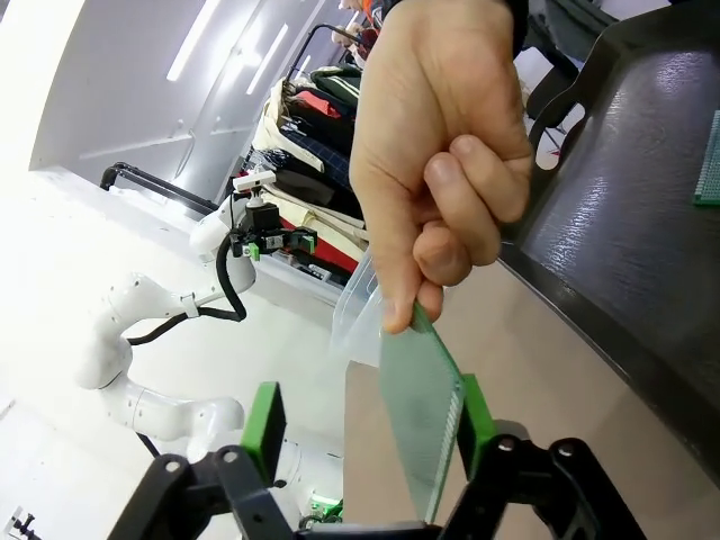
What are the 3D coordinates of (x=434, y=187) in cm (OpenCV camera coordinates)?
(3.1, -3.9, 16.6)

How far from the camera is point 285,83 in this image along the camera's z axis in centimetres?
171.2

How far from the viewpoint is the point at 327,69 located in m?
1.614

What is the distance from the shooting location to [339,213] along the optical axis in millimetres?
1844

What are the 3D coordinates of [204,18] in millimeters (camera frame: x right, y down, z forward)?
(-1239, -2067, 2580)

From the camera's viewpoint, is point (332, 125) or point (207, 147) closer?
point (332, 125)

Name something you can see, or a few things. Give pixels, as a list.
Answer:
- green PCB (422, 415)

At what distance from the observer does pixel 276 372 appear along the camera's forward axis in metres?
1.963

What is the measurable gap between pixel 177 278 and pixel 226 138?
3.784m

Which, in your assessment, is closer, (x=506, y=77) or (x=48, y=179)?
(x=506, y=77)

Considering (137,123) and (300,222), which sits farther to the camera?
(137,123)

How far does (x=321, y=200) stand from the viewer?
1785 millimetres

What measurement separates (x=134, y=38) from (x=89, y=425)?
8.381ft

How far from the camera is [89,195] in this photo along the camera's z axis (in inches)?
68.64

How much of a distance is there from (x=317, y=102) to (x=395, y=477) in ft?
4.915

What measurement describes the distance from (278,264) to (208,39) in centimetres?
224.9

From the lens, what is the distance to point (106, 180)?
1890 millimetres

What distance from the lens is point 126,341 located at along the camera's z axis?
2.834 ft
